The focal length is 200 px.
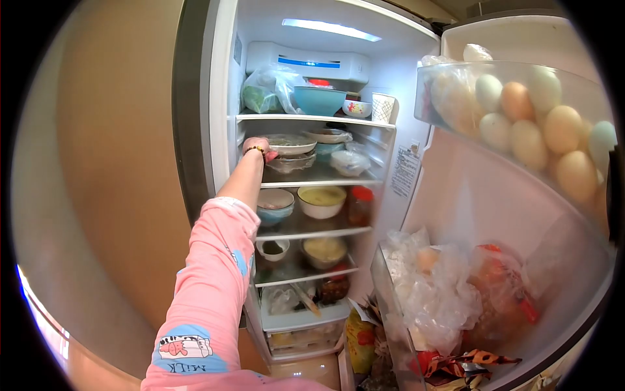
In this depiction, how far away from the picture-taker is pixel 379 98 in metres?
0.501

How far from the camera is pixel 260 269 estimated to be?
3.323 ft

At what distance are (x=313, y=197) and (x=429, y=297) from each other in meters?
0.544

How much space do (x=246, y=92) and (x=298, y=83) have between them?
160 mm

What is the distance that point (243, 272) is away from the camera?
26.5 centimetres

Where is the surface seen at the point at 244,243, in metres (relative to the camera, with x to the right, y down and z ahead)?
(-0.111, 0.070, 0.288)

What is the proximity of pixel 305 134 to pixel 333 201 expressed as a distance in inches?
10.00

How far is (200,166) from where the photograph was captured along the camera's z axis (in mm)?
299

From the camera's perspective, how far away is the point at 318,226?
991mm

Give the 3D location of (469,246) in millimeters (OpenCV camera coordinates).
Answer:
(276, 89, 279)

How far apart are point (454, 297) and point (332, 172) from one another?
2.088ft

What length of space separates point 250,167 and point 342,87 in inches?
25.41

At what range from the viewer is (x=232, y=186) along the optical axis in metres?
0.332

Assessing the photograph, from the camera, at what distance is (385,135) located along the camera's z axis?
0.581 m

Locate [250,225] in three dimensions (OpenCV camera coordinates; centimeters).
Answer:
(-10.7, 4.6, 30.9)

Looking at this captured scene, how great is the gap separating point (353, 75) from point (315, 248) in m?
0.742

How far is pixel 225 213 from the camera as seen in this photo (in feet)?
0.907

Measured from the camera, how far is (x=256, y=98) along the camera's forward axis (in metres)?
0.454
